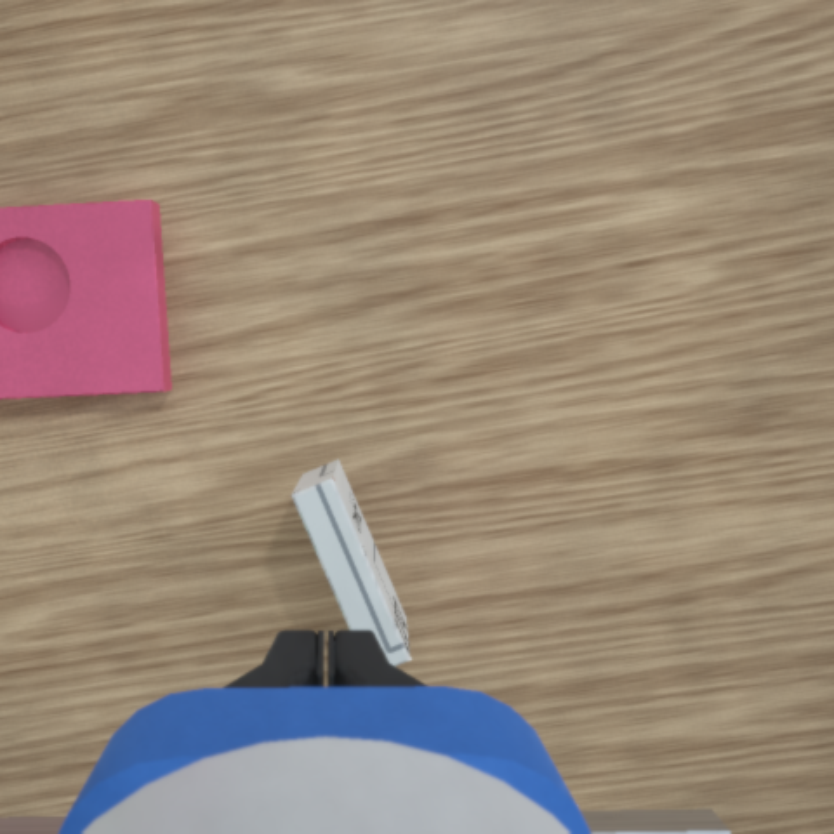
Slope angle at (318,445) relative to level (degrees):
0
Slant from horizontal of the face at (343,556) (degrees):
0
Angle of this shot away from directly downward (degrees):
6
